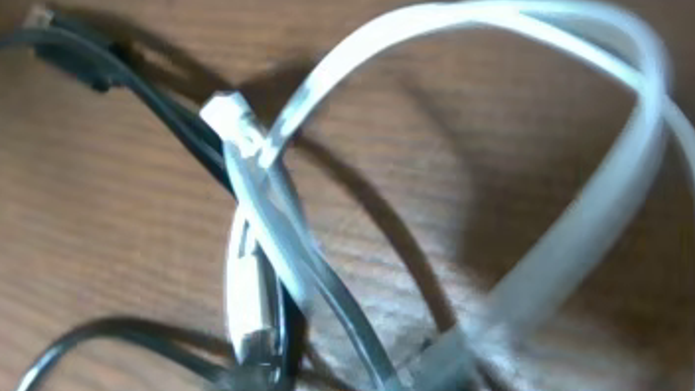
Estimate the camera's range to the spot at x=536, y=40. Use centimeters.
12.9
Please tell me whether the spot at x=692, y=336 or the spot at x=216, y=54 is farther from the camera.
spot at x=216, y=54
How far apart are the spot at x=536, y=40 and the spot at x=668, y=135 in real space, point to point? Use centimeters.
3.1
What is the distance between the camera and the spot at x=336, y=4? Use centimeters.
14.9
